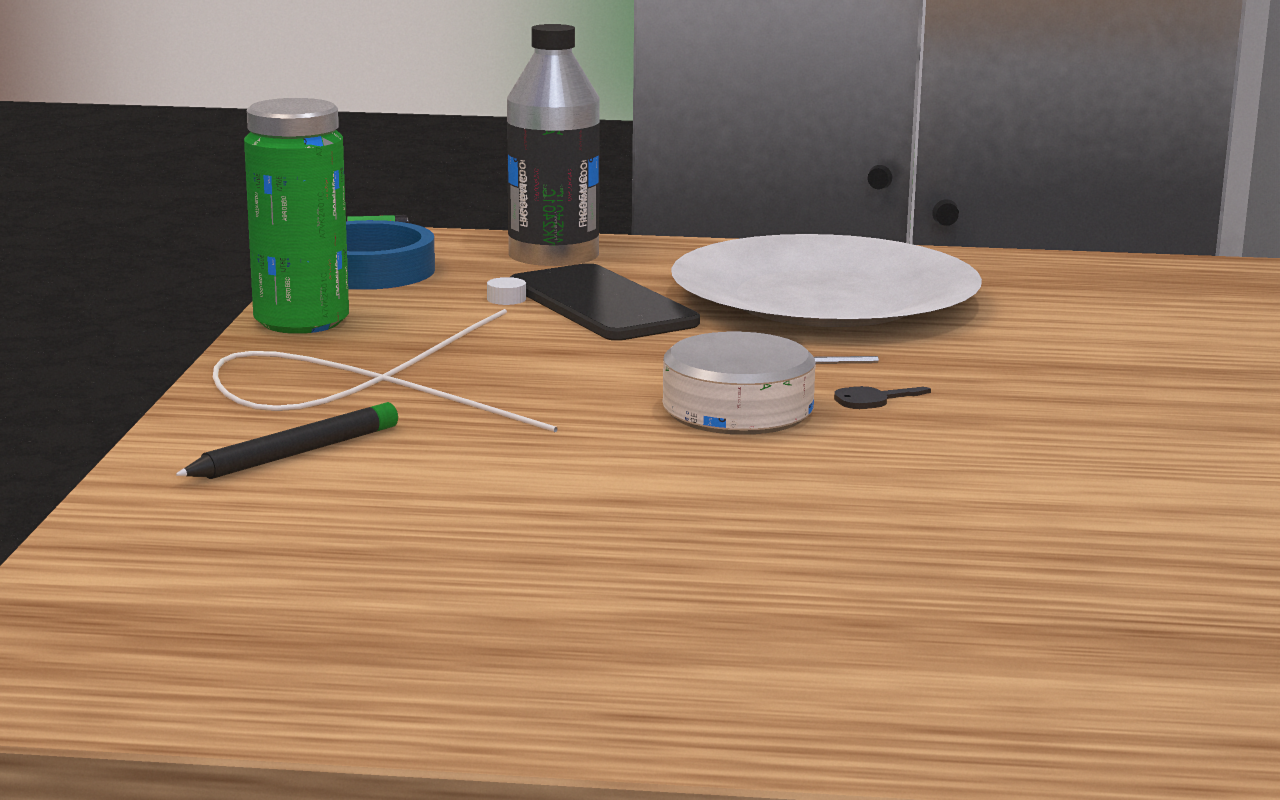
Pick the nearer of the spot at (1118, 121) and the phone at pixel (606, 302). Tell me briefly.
Should be the phone at pixel (606, 302).
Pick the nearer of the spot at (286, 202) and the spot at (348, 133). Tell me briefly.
Should be the spot at (286, 202).
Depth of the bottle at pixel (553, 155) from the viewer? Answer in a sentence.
The bottle at pixel (553, 155) sits about 143 centimeters away.
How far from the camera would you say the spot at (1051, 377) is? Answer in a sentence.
I'd say 124 centimeters.
